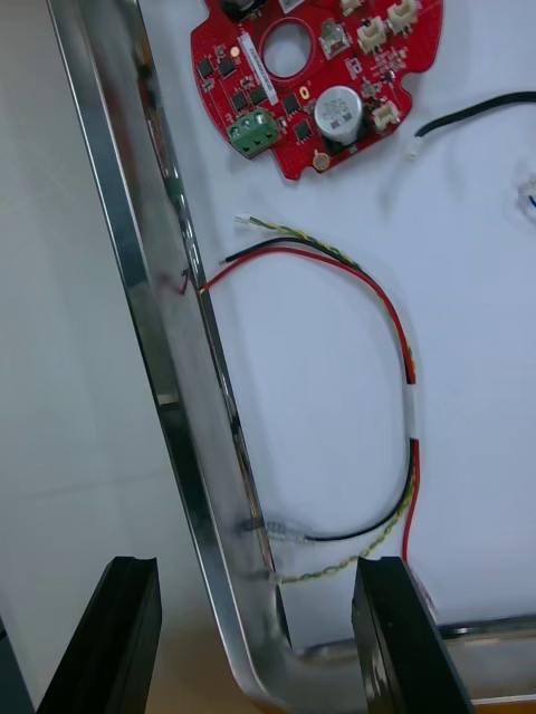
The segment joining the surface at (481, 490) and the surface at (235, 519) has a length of 10.6 centimeters.
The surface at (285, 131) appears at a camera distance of 16.7 centimeters.
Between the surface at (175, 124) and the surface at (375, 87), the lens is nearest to the surface at (375, 87).
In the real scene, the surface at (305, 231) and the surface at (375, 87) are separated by 5.5 centimeters, point to point.
